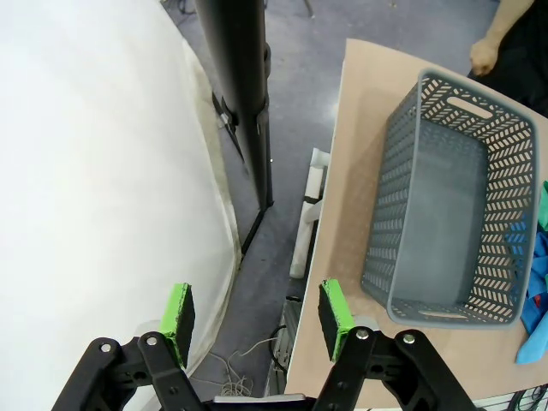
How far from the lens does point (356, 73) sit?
1.487ft

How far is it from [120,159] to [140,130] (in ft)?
0.467

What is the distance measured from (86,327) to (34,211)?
5.45 inches

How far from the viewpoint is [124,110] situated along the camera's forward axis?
1.717 ft

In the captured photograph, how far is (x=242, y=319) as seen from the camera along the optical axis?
125.6cm

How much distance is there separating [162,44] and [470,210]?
40.40 inches

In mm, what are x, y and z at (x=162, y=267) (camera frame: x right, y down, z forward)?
(-199, 108, 522)

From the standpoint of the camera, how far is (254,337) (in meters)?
1.251

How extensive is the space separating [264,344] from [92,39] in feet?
4.073

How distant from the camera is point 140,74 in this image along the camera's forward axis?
2.144ft

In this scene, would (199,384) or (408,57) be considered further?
(199,384)

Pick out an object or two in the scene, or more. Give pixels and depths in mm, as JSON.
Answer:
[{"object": "floor", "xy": [282, 170], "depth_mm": 1322}, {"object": "black pole", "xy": [240, 86], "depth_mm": 153}]

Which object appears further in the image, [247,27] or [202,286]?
[202,286]

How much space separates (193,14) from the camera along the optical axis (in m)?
1.377

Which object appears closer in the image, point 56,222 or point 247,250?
point 56,222

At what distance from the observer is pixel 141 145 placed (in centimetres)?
57.3

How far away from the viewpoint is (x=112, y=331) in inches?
12.90

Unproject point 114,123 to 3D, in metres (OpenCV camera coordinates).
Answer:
(-0.272, -0.141, 0.470)
